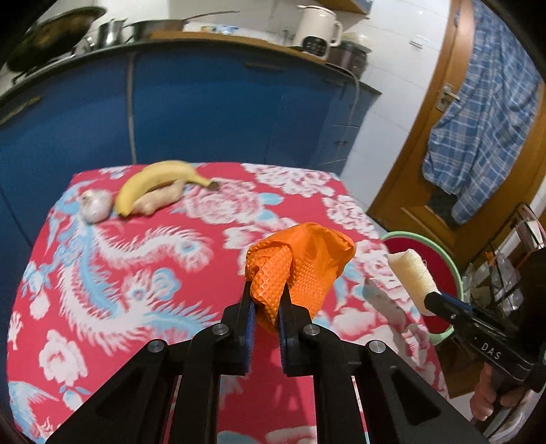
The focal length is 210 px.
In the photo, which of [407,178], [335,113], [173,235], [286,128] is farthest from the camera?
[407,178]

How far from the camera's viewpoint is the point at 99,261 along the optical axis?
0.189 m

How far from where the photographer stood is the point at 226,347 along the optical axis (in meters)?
0.068

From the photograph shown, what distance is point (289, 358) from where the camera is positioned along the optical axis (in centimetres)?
6.4

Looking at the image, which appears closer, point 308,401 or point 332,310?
point 308,401

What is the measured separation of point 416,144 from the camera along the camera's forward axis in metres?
0.888

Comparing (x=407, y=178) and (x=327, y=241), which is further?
(x=407, y=178)

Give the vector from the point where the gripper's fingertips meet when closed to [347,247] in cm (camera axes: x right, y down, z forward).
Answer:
(5.8, -2.5, 1.5)

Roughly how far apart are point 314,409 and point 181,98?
1.978ft

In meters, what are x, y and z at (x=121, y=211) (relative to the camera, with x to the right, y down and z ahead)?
(-0.191, -0.029, 0.226)

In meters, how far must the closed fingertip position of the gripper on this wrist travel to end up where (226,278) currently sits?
0.100

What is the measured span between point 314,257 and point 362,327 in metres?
0.138

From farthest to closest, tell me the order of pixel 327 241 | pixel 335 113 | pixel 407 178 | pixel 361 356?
pixel 407 178, pixel 335 113, pixel 327 241, pixel 361 356

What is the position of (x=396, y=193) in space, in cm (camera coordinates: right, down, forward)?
(79.0, -24.6, 111.0)

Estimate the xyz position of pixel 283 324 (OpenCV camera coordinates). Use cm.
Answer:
(0.6, 3.7, 8.0)

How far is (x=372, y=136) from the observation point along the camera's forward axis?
43.27 inches

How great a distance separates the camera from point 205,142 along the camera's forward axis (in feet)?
1.776

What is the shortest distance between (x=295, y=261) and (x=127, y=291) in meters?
0.177

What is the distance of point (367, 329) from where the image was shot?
0.670 feet

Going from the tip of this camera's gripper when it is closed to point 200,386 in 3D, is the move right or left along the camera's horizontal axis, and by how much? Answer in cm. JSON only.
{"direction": "left", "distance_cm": 1.9}

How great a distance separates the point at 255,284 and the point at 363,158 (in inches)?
54.16

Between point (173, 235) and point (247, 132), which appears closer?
point (173, 235)

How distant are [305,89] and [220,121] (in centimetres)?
35.8

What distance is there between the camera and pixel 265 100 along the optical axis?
565mm

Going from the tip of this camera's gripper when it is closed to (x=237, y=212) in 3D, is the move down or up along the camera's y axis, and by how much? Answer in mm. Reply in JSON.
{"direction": "up", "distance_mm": 63}

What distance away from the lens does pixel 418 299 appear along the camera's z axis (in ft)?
0.542

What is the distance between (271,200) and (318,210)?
0.077m
